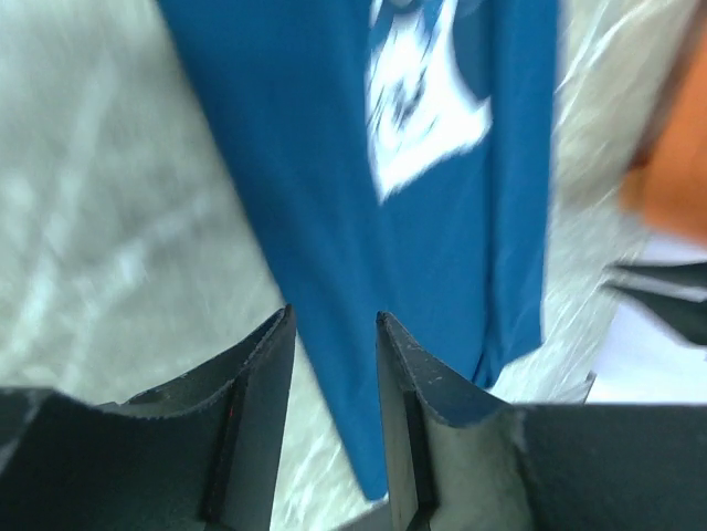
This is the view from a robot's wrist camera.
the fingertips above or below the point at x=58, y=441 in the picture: above
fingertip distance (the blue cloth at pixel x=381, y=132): 0.12 m
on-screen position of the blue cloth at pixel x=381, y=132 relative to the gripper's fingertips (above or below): above
